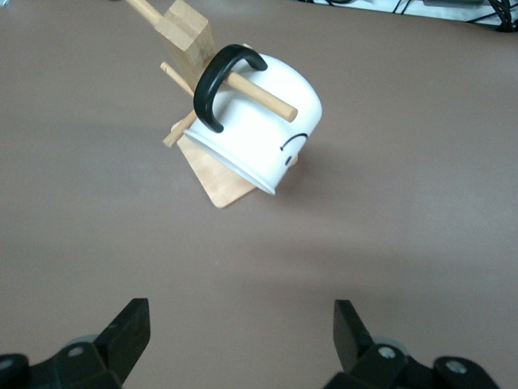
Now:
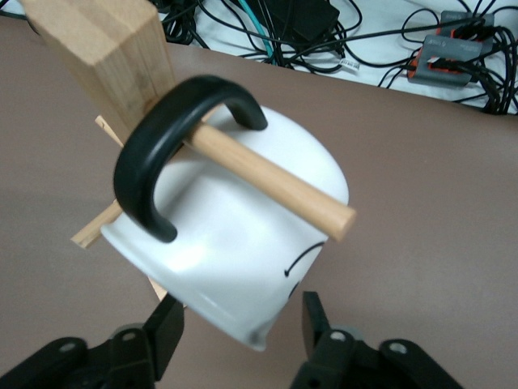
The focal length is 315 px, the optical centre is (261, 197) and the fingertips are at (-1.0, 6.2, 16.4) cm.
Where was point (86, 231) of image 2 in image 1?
[170, 135]
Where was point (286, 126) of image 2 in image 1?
[278, 66]
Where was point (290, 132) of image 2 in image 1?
[281, 69]
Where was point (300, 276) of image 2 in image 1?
[292, 153]
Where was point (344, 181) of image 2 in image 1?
[316, 97]
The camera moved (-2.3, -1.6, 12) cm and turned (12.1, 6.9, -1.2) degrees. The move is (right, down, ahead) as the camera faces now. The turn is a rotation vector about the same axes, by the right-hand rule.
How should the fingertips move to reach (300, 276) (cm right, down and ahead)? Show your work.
Match in image 1: (292, 153)
Lens distortion: small
Without the rotation = (292, 153) rotated by (-12.1, -6.9, 1.2) degrees = (254, 220)
Shift in y = 220 - 276 = -56 px
Pixels from centre = 220 - 197 = 23 px
Depth = (focal length × move down - pixels from centre × move ahead) / shift = (315 × (-1.6) - 23 × 12) / (-56) = (-504 - 276) / (-56) = -780 / (-56) = 13.9 cm
Right of the camera = (x - centre x) × depth / focal length = (300 - 261) × 13.9 / 315 = 1.7 cm
Down from the camera = (y - centre y) × depth / focal length = (276 - 197) × 13.9 / 315 = 3.5 cm
From the fingertips = (right, down, depth) - fingertips = (1.7, 3.5, 13.9) - (-1.0, 6.2, 16.4) = (2.7, -2.7, -2.5) cm
Between the fingers? no
